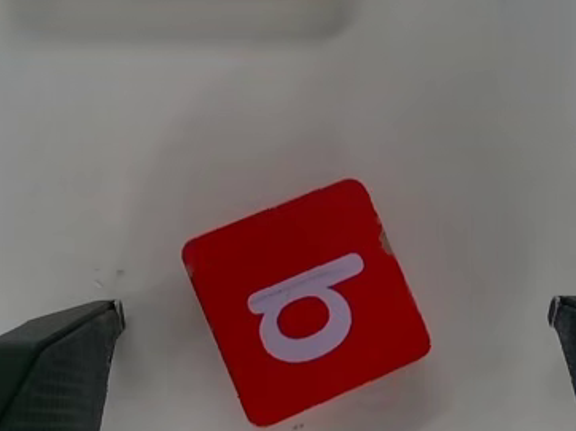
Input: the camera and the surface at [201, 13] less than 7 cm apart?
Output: no
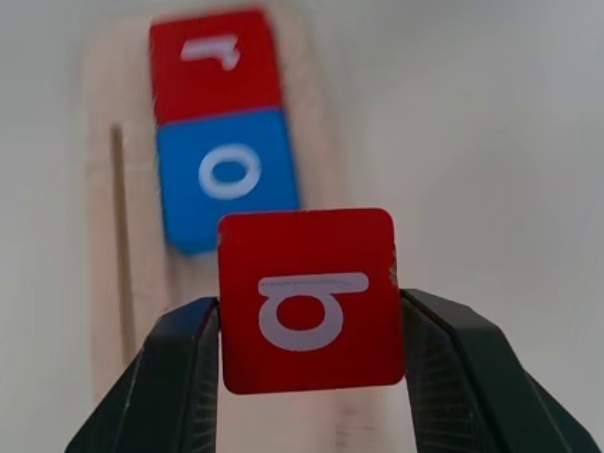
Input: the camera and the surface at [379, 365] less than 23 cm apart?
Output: yes
